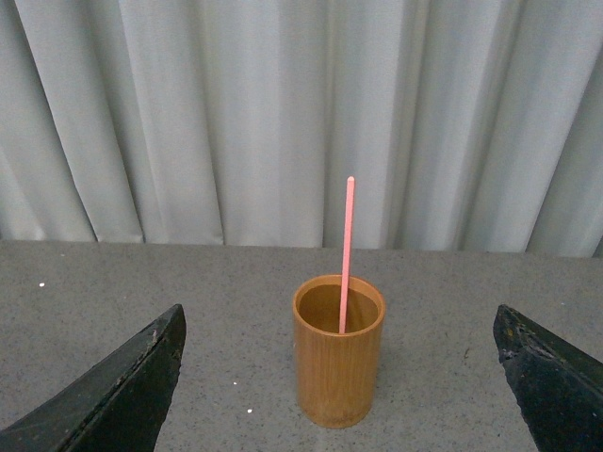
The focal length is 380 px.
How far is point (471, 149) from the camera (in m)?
0.558
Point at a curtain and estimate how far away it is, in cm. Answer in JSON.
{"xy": [284, 113], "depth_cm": 52.1}
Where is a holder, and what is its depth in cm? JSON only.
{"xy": [338, 351], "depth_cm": 31.1}
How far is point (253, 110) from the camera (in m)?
0.541
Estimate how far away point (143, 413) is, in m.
0.078
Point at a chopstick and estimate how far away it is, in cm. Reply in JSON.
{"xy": [346, 252], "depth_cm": 35.9}
